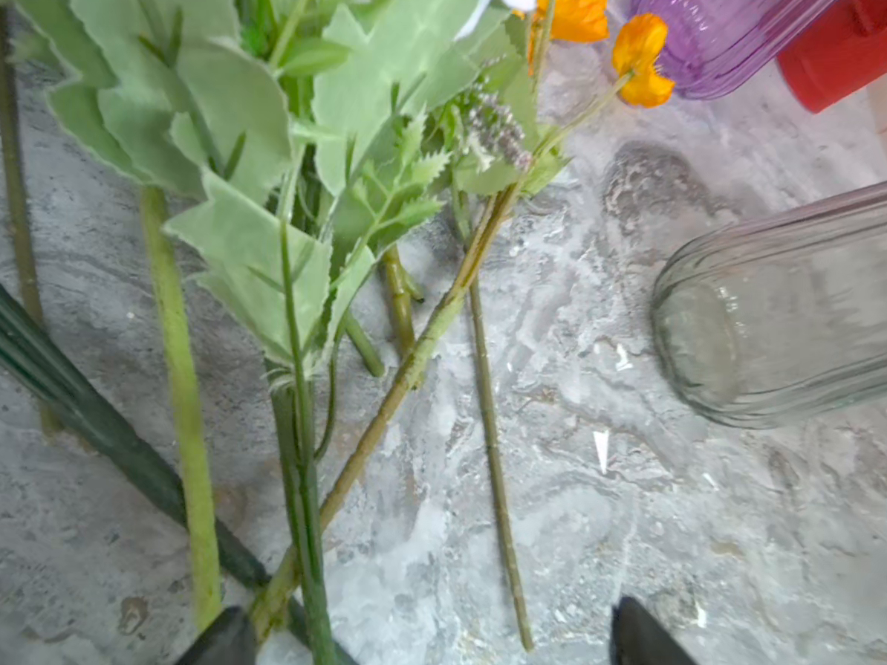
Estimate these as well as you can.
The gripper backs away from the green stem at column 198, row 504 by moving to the right.
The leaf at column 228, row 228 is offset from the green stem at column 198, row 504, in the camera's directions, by 2.3 cm right, 5.7 cm up and 3.8 cm back.
